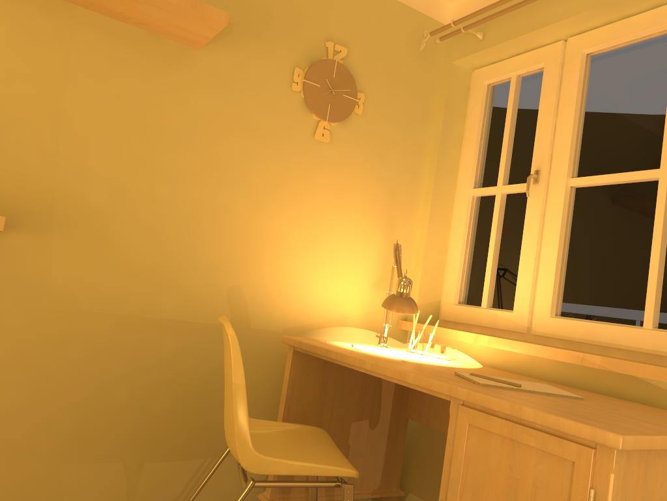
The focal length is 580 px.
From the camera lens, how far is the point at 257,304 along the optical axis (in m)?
2.32

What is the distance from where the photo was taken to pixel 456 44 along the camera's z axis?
2.78 metres

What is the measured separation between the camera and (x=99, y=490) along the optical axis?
201cm

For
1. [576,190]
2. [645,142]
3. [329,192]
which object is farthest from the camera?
[329,192]

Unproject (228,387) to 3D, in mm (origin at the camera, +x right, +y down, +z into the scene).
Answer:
(-295, 385, 1622)

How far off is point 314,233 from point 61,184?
0.99 meters

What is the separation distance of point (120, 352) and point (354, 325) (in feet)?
3.29

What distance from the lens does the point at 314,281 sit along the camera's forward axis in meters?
2.46

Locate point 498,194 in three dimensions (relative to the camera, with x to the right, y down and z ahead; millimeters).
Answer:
(736, -251, 2573)

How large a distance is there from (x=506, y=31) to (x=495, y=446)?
1866mm

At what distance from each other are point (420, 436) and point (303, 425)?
0.76 metres

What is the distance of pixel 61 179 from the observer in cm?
193

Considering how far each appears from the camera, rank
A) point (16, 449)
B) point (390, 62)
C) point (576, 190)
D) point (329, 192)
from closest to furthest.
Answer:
point (16, 449) < point (576, 190) < point (329, 192) < point (390, 62)

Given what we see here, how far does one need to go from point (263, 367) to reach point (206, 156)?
0.86 m

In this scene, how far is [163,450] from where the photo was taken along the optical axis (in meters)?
2.13

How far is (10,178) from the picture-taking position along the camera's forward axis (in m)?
1.85

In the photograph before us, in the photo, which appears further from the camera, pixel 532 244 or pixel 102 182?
pixel 532 244

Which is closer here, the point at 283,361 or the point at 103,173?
the point at 103,173

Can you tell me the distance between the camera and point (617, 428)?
3.80 ft

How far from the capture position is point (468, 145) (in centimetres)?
277

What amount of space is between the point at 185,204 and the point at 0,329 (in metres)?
0.73

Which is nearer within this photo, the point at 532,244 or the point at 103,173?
the point at 103,173

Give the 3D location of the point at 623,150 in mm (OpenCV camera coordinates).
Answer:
(1064, -367, 2122)
